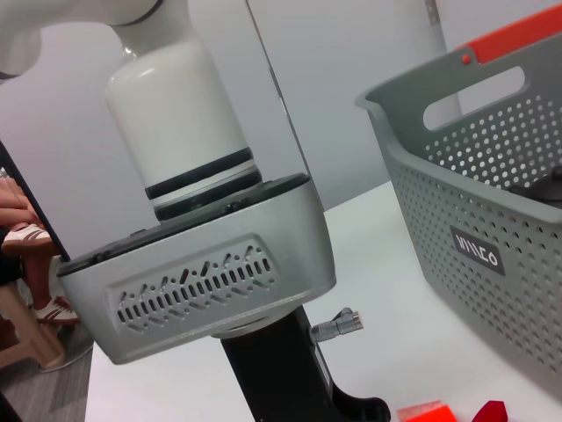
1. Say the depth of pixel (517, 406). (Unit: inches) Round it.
14
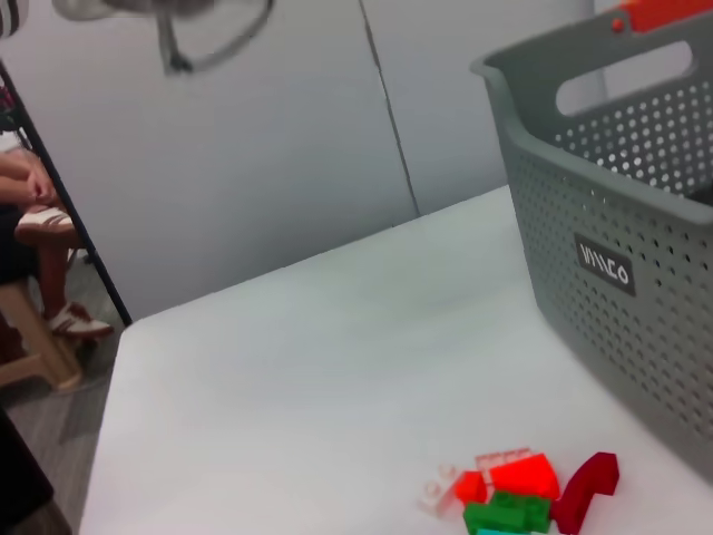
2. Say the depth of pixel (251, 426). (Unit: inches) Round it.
20
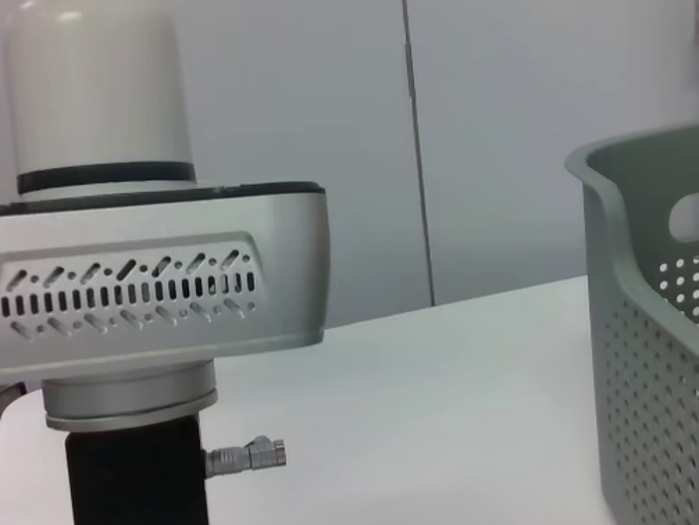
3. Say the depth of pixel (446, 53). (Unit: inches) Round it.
28
